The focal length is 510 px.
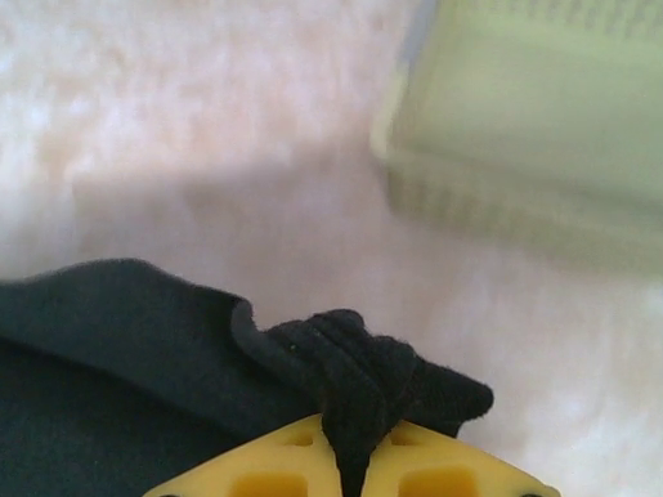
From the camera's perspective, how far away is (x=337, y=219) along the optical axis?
0.36 m

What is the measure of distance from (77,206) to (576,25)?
401mm

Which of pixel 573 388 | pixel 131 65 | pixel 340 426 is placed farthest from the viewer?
pixel 131 65

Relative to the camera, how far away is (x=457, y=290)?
0.33 meters

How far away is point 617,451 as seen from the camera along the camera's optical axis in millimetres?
287

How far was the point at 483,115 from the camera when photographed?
37.7 cm

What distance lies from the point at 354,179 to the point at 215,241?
0.11 metres

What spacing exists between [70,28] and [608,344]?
493mm

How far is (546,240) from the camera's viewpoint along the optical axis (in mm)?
311

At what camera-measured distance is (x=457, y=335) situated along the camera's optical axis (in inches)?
12.57

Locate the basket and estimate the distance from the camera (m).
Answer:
(585, 92), 0.379 m

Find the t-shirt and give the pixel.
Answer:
(364, 367)

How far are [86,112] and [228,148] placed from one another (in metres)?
0.12

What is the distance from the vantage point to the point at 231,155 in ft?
1.25

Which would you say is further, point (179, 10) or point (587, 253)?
point (179, 10)

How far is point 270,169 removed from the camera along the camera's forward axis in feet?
1.23

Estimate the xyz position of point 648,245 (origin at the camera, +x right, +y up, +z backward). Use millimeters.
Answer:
(170, 2, -267)

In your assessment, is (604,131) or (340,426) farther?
(604,131)

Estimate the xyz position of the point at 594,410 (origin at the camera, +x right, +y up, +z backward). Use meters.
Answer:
(0.157, -0.096, -0.296)
